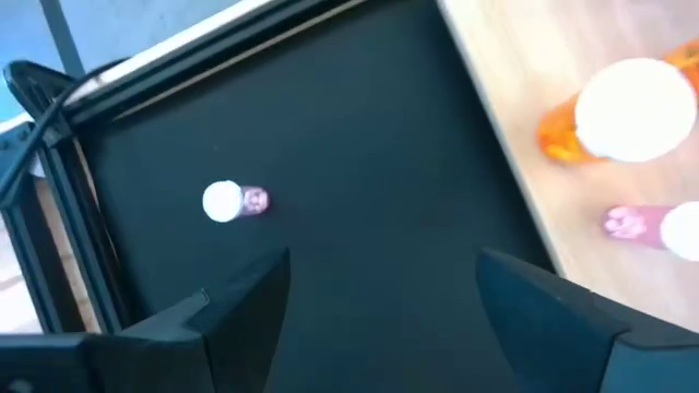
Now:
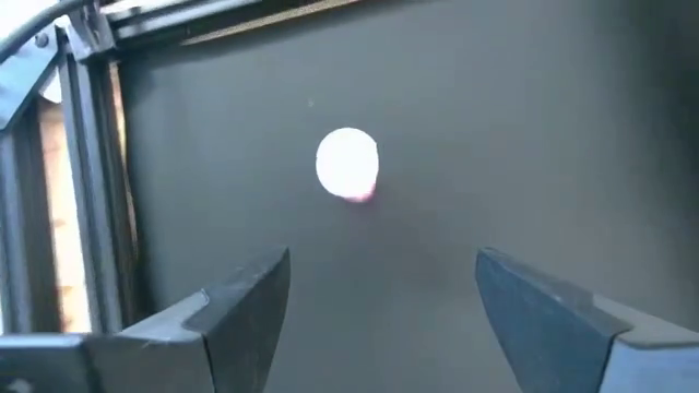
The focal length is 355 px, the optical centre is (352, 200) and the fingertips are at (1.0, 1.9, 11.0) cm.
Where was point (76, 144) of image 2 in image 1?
[62, 205]
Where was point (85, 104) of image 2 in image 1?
[61, 175]
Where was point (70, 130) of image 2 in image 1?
[55, 194]
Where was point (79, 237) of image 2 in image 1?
[78, 267]
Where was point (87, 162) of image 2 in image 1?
[72, 214]
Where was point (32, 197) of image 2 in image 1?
[41, 242]
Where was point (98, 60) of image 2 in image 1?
[65, 142]
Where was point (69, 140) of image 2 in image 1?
[56, 200]
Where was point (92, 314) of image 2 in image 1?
[99, 317]
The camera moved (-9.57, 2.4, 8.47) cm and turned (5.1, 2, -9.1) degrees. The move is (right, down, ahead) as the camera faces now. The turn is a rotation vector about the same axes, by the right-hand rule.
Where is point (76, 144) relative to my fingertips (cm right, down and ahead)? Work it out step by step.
Same point in image 1: (62, 205)
Lens distortion: small
Corrected for the turn = (62, 205) rotated by (-5.1, -2, 9.1) degrees = (41, 189)
Shift in y = 189 - 144 = 45 px
Pixels from centre = 189 - 200 = -11 px
Depth = (focal length × move down - pixels from centre × move ahead) / shift = (355 × 2.4 - (-11) × 8.47) / 45 = (852 - (-93.17)) / 45 = 945.17 / 45 = 21.0 cm
Right of the camera ≈ -16.5 cm
Down from the camera ≈ -3.3 cm
From the fingertips = (right, down, depth) - fingertips = (-16.5, -3.3, 21.0) - (1.0, 1.9, 11.0) = (-17.5, -5.2, 10.0) cm
Is that point where the fingertips would close? no
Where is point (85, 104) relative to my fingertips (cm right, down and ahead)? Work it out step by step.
Same point in image 1: (61, 175)
Lens distortion: small
Corrected for the turn = (61, 175) rotated by (-5.1, -2, 9.1) degrees = (48, 159)
Shift in y = 159 - 104 = 55 px
Pixels from centre = 159 - 200 = -41 px
Depth = (focal length × move down - pixels from centre × move ahead) / shift = (355 × 2.4 - (-41) × 8.47) / 55 = (852 - (-347.27)) / 55 = 1199.27 / 55 = 21.8 cm
Right of the camera ≈ -16.6 cm
Down from the camera ≈ -6.0 cm
From the fingertips = (right, down, depth) - fingertips = (-16.6, -6.0, 21.8) - (1.0, 1.9, 11.0) = (-17.6, -7.9, 10.8) cm
Is that point where the fingertips would close? no
